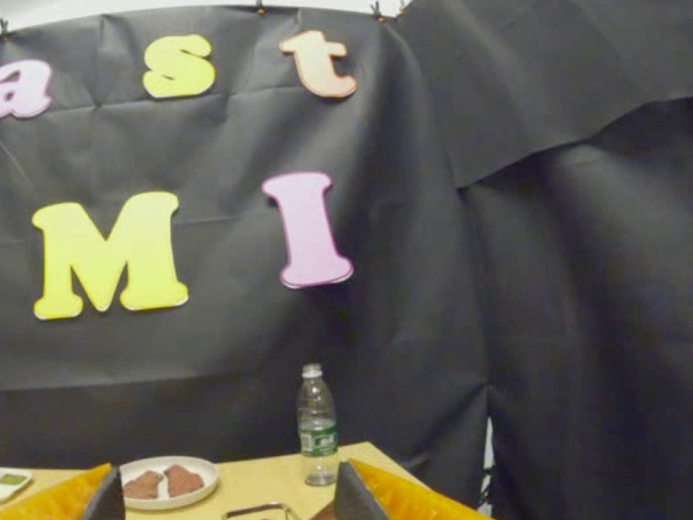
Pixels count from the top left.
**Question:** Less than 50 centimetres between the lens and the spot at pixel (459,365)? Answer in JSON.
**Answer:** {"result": false}

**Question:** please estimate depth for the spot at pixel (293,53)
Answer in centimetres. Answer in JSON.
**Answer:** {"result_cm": 113.9}

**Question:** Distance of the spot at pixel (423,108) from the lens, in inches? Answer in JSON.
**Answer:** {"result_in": 46.5}

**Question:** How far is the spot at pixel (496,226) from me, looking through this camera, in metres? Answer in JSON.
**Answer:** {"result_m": 1.030}

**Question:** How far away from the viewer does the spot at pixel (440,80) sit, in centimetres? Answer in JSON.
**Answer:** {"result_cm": 114.3}

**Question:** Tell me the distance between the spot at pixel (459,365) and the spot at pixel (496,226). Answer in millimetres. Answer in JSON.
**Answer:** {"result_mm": 399}

